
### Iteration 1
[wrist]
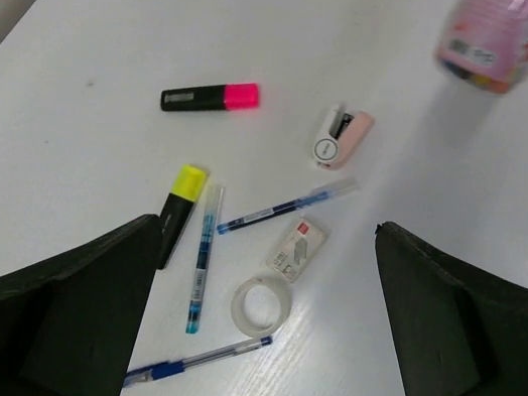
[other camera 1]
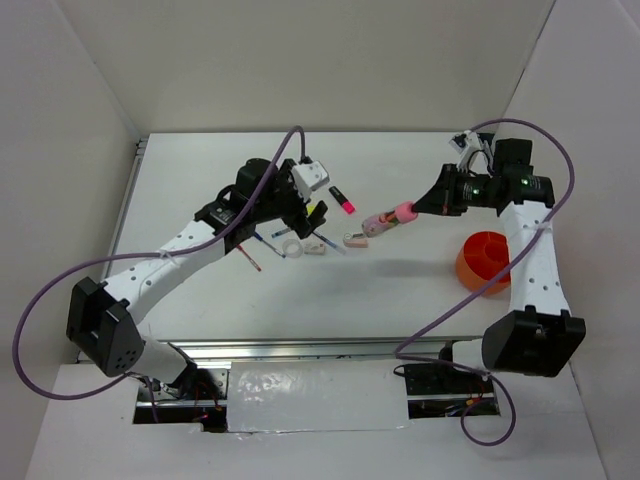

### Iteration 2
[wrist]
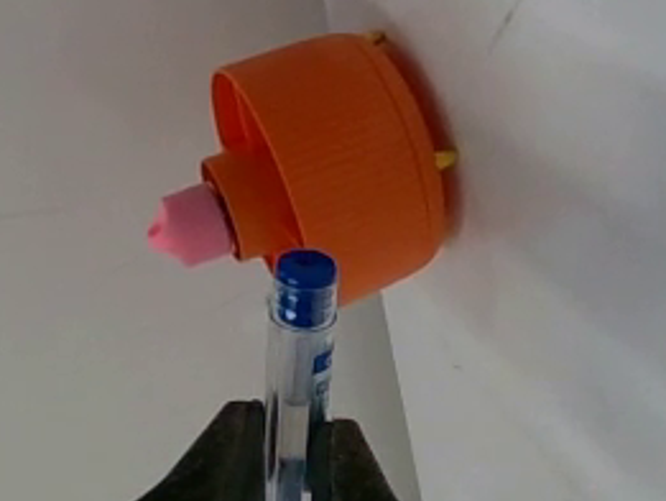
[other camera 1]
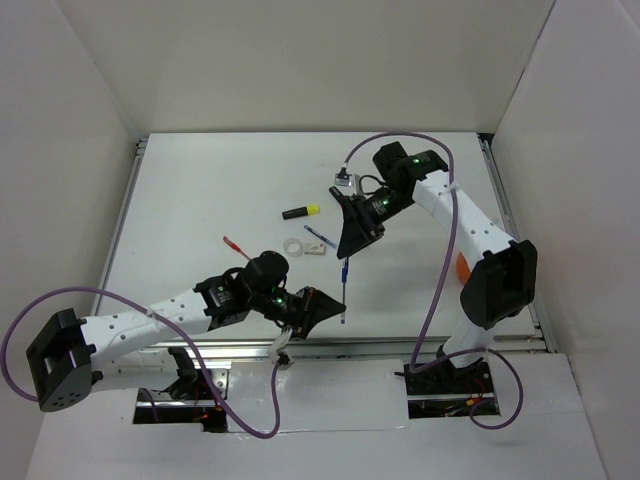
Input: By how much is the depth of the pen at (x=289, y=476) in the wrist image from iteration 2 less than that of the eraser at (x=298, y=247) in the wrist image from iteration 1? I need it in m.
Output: 0.213 m
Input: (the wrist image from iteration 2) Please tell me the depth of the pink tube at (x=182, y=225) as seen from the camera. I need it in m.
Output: ~0.543 m
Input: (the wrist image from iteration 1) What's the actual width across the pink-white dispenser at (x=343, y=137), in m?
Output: ~0.038 m
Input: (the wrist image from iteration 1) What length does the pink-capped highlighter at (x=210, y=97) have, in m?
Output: ~0.107 m
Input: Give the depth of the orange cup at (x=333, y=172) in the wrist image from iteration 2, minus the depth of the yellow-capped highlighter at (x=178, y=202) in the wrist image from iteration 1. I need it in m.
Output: 0.123 m
